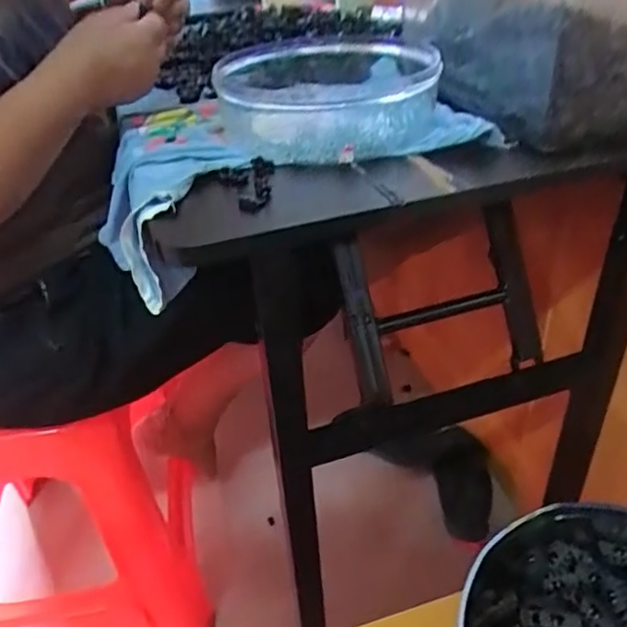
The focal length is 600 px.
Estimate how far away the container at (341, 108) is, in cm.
57.2
